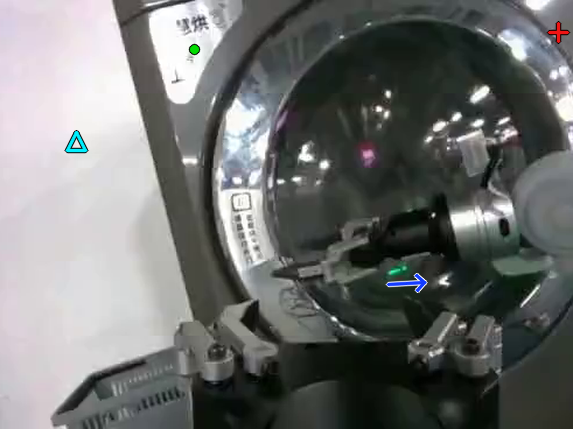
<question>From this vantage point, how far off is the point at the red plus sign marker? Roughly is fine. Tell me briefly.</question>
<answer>53 cm, roughly.</answer>
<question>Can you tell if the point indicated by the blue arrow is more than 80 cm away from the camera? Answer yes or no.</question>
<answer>no</answer>
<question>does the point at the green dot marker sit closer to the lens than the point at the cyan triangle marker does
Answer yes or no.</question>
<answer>yes</answer>
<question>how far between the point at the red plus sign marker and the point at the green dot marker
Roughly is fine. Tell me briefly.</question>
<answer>Straight line: 51 cm.</answer>
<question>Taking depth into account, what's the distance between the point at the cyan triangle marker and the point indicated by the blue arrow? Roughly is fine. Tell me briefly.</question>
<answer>Looks like 127 cm.</answer>
